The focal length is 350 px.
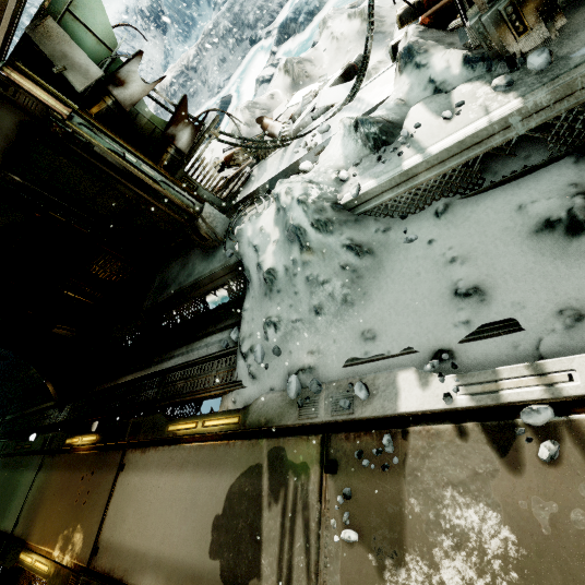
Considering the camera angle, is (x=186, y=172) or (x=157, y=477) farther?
(x=186, y=172)

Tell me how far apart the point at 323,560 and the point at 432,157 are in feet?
10.3

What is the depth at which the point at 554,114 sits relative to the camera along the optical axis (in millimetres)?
2325

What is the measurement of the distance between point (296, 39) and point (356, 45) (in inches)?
255

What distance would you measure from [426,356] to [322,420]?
101 cm

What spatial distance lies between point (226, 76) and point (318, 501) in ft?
53.0

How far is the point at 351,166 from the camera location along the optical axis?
352 cm

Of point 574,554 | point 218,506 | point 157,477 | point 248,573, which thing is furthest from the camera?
point 157,477

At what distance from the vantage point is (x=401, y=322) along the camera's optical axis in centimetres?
276

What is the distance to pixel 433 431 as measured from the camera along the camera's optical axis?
7.39 feet

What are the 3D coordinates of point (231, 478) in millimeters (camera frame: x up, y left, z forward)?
(-1781, 571, 3334)

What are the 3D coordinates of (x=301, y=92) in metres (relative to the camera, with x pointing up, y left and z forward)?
(3.20, -0.16, 5.66)

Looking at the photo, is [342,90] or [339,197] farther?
[342,90]

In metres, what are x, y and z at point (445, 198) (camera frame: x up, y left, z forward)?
(0.78, -1.28, 2.86)

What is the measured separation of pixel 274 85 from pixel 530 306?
22.2 feet

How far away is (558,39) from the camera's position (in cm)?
245

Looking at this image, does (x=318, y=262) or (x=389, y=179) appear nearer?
(x=389, y=179)

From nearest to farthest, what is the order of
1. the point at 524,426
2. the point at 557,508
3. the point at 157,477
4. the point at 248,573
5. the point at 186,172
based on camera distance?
the point at 557,508 → the point at 524,426 → the point at 248,573 → the point at 157,477 → the point at 186,172

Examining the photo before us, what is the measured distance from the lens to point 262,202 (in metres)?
4.57

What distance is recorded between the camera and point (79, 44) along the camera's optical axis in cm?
391

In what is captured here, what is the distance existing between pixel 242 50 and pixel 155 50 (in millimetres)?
17253

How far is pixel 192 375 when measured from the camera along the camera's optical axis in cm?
465

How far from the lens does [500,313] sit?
7.43ft
